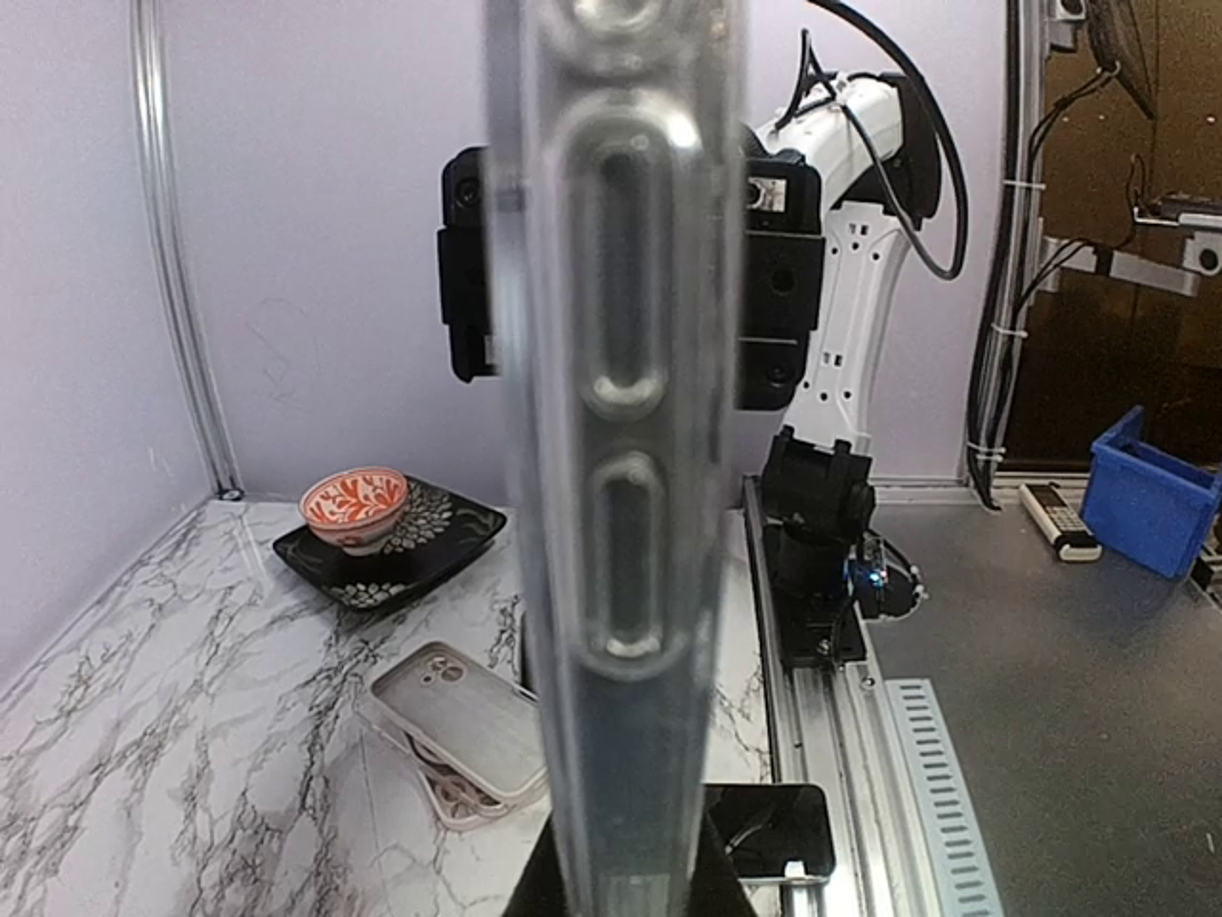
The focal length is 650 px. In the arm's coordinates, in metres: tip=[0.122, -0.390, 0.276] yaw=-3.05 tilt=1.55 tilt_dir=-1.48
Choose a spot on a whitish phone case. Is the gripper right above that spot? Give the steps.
Whitish phone case: pixel (478, 721)
Going straight down, the gripper lands: below the image
Error right in the image ≈ -0.107 m
Error up in the image ≈ 0.226 m
Image right, in the arm's axes = (cos(yaw), sin(yaw)) = (cos(-3.05), sin(-3.05)) = (-0.996, -0.091)
Image up, in the arm's axes = (-sin(yaw), cos(yaw)) = (0.091, -0.996)
Move = error right * image right + error up * image up = -0.107 * (-0.996, -0.091) + 0.226 * (0.091, -0.996) = (0.127, -0.215) m
New position = tip + move = (0.122, -0.390) + (0.127, -0.215) = (0.249, -0.605) m
Distance to move = sqrt(0.127^2 + (-0.215)^2) = 0.250 m
Lined up (within 0.02 m)? 0.250 >= 0.02, so no
